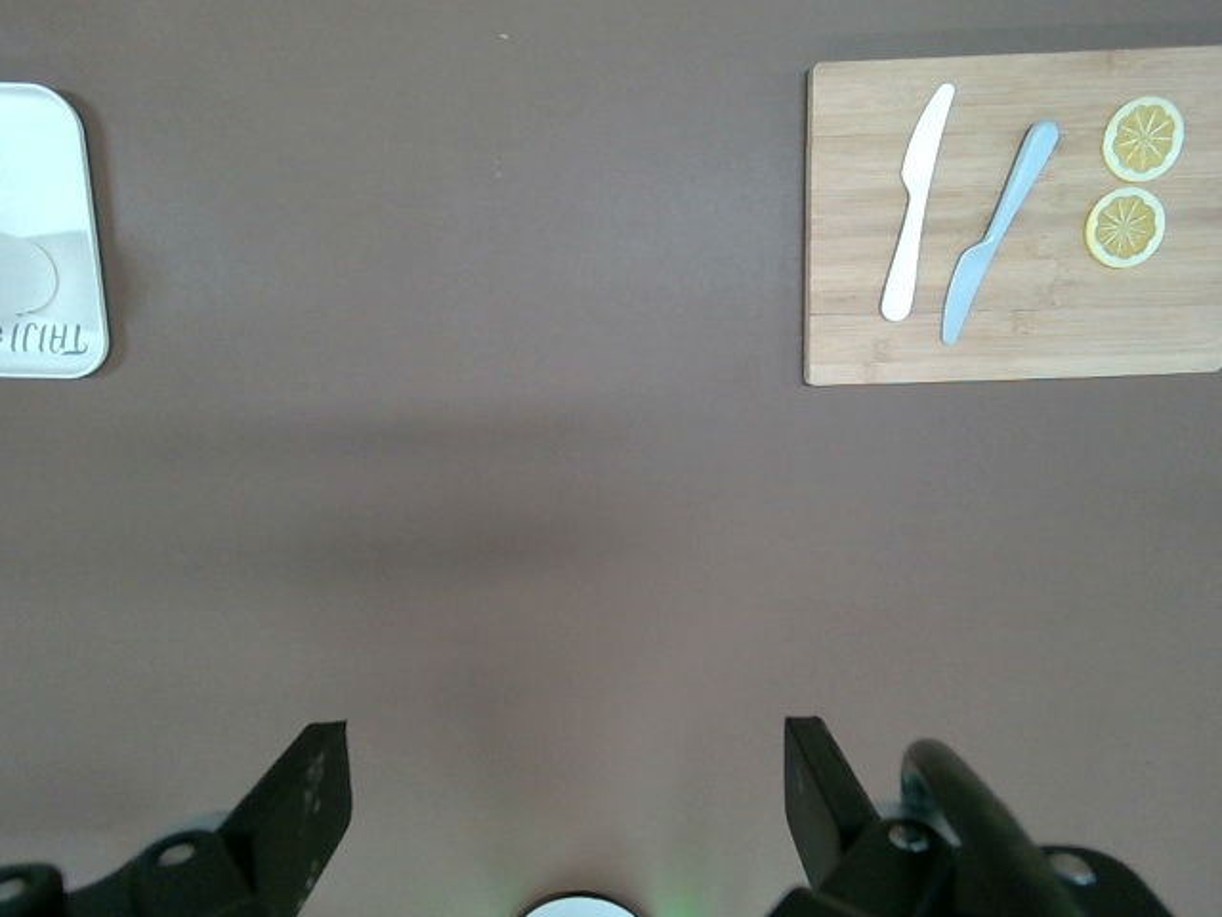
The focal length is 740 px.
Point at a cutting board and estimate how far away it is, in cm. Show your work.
Pixel: (1054, 314)
Edges: (1009, 55), (1018, 376)
Span in the image = √((1018 - 1009)² + (376 - 55)²) = 321 px
True span ≈ 24.2 cm
Distance from the camera = focal length × true span / span in the image = 740 × 24.2 / 321 = 55.8 cm
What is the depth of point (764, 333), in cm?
59.5
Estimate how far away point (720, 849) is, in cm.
68.9
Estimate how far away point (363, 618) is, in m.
0.65
